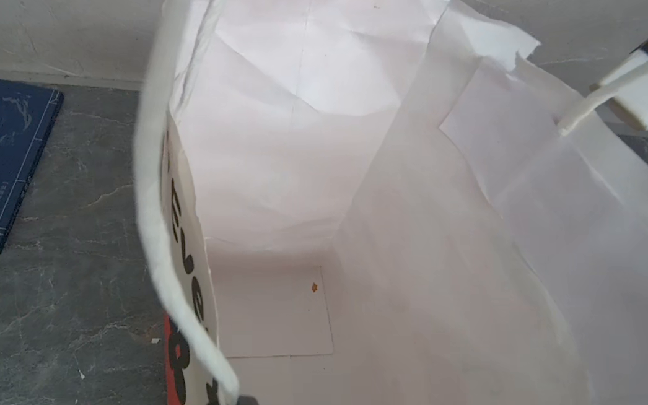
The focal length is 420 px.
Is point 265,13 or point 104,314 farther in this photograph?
point 104,314

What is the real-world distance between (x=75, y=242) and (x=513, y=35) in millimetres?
347

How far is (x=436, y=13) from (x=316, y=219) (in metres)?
0.157

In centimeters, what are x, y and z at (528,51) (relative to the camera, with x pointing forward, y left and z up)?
(18.5, -7.7, 5.6)

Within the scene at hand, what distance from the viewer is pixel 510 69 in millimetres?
185

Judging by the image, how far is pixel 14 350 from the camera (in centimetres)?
27.9

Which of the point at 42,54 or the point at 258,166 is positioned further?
the point at 42,54

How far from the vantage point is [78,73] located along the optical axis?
435 millimetres

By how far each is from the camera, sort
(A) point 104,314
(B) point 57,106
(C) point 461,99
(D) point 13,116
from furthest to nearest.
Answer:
1. (B) point 57,106
2. (D) point 13,116
3. (A) point 104,314
4. (C) point 461,99

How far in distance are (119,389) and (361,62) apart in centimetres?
27.5

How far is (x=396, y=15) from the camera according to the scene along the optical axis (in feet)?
0.598

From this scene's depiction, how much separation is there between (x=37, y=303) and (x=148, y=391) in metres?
0.116

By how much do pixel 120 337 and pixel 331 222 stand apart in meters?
0.190

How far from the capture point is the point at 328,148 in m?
0.241

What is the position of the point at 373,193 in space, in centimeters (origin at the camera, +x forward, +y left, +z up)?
(26.8, -2.7, 0.6)

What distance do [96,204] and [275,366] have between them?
0.215m

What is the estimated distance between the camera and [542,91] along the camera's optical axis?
17.3 cm

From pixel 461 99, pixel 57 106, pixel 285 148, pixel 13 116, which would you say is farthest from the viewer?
pixel 57 106

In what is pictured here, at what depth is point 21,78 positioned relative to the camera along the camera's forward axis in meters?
0.404

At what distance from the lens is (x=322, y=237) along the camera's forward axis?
1.076 feet

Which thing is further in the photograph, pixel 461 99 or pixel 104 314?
pixel 104 314

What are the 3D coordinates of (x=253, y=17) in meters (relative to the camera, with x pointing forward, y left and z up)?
(0.168, 0.030, 0.072)

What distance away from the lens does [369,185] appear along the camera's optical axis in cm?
26.8
